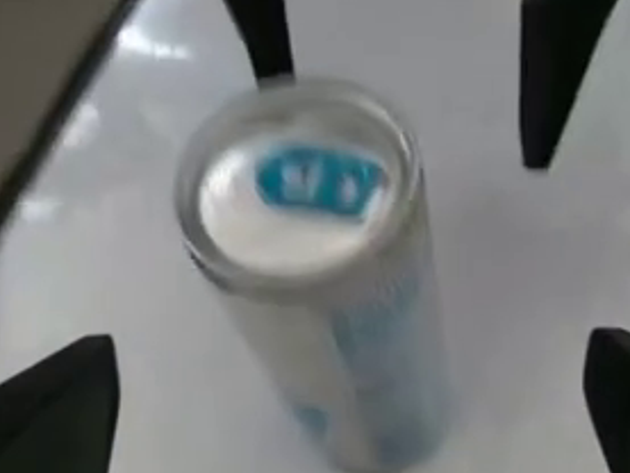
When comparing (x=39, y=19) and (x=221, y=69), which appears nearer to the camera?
(x=221, y=69)

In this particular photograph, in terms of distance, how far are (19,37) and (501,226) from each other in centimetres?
170.5

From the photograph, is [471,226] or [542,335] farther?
[471,226]

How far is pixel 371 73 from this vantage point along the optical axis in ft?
1.161

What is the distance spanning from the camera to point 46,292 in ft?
1.061

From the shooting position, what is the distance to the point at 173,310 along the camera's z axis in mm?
305

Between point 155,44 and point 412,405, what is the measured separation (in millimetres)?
268

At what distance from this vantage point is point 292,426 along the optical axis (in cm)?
26.7

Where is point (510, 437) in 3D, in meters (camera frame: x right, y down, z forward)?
(0.065, 0.068, 0.249)

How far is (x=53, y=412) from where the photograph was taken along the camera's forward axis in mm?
78

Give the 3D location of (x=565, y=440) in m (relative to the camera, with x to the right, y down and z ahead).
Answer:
(0.082, 0.067, 0.245)

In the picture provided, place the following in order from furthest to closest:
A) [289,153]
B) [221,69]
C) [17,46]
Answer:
[17,46], [221,69], [289,153]

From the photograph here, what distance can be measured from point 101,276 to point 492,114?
0.610 feet

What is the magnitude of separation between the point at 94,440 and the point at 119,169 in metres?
0.279

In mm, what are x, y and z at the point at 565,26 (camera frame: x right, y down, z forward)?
(68, -58, 205)

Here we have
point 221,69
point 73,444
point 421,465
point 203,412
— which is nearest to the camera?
point 73,444

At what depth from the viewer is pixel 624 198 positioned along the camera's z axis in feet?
0.950

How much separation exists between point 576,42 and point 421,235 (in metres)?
0.086

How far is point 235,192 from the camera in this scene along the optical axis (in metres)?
0.157

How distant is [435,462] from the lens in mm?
250

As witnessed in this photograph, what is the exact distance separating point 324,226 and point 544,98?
0.318 ft

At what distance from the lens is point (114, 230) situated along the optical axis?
334 mm

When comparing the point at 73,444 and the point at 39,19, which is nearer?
the point at 73,444
